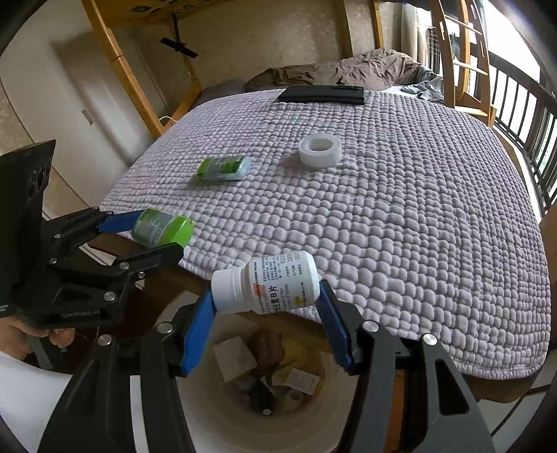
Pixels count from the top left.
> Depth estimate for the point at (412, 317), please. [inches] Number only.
4.6
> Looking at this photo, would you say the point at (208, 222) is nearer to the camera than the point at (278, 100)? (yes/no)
yes
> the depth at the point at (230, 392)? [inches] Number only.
12.8
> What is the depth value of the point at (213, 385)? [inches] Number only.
12.2
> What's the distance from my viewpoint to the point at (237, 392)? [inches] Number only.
13.2
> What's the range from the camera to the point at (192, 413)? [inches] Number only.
8.7
